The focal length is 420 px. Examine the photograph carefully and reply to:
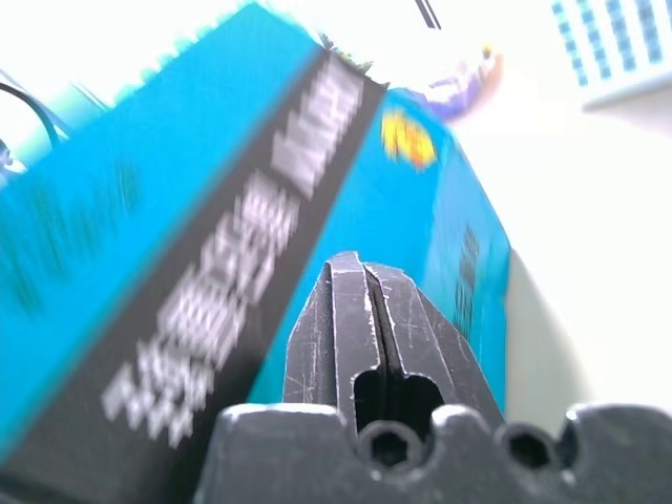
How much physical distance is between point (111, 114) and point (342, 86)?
0.329 feet

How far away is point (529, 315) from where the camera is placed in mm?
219

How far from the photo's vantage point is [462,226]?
0.195 meters

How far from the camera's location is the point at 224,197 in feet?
0.414

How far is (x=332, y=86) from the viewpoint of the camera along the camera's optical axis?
0.595ft

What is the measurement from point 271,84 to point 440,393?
139 millimetres

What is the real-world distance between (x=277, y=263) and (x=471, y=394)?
80 mm

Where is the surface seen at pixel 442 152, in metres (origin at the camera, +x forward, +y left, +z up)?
(0.205, -0.055, 0.051)

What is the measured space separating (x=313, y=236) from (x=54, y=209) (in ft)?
0.244

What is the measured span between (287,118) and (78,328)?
0.339 ft

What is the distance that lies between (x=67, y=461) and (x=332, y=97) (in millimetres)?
155

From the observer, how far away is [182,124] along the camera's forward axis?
0.434ft

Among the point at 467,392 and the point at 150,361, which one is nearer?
the point at 467,392

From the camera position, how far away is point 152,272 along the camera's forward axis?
107 mm

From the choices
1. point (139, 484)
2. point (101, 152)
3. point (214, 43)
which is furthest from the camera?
point (214, 43)

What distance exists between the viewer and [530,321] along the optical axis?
21.6cm

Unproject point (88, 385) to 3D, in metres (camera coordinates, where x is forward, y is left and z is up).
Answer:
(0.089, 0.053, -0.029)

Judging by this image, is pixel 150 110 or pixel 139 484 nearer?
pixel 139 484

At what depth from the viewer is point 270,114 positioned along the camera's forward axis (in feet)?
0.505

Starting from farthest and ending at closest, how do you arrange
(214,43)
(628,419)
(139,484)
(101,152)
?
(214,43) → (101,152) → (139,484) → (628,419)

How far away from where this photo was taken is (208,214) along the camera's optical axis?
0.398ft

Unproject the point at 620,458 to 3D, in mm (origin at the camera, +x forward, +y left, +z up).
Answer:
(46, -32, -23)

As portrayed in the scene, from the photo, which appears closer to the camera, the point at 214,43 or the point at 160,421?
the point at 160,421
